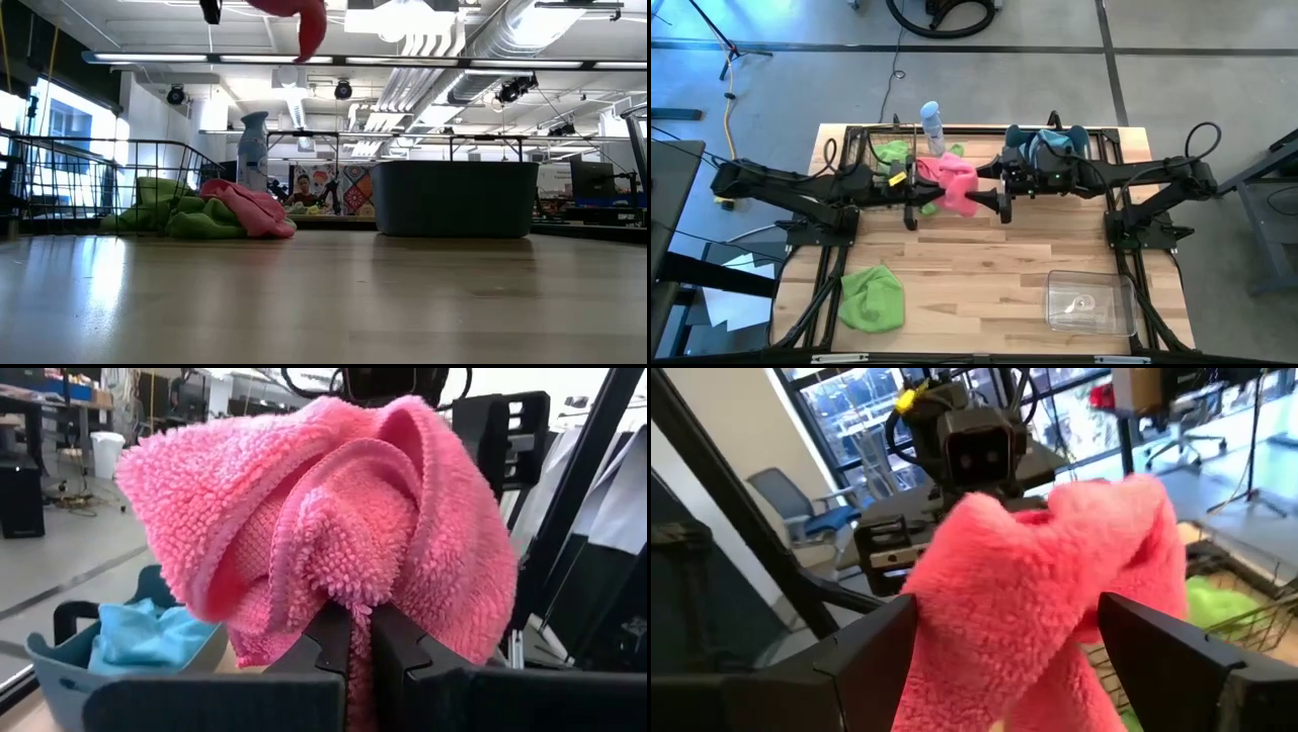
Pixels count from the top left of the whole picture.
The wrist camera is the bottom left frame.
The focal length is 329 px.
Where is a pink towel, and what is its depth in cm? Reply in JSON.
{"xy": [353, 596], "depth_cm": 9.0}
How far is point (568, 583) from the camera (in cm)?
269.9
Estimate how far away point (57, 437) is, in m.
4.396
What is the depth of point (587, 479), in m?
0.549
